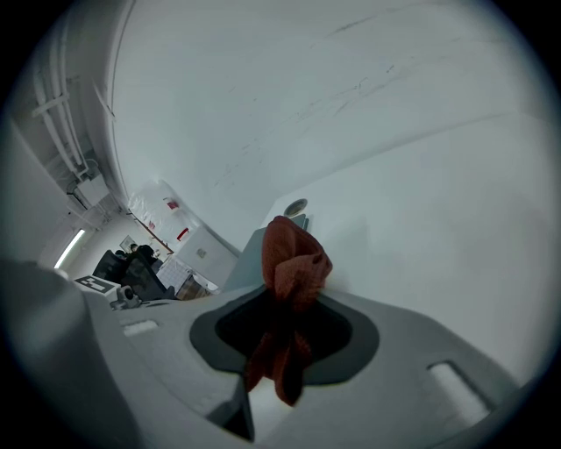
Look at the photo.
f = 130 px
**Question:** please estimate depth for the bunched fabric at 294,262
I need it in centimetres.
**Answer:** Its depth is about 9.5 cm.

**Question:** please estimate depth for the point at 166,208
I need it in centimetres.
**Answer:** Its depth is about 75.1 cm.

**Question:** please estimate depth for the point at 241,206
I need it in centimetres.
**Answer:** Its depth is about 61.2 cm.

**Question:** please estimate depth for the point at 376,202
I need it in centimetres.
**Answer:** Its depth is about 17.5 cm.

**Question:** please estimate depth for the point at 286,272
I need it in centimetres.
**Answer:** Its depth is about 9.1 cm.

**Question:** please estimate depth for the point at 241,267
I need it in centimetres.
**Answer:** Its depth is about 25.9 cm.

